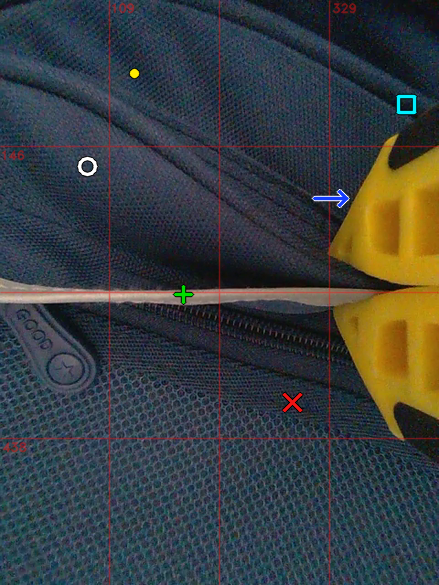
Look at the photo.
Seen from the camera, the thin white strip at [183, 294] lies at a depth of 7 cm.
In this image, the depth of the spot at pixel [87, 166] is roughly 9 cm.
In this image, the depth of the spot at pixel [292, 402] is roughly 10 cm.
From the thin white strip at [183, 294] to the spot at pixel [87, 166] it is 4 cm.
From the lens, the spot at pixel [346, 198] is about 10 cm away.
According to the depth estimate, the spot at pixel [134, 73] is 10 cm from the camera.
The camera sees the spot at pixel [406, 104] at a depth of 10 cm.
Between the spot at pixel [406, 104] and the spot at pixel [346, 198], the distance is 3 cm.
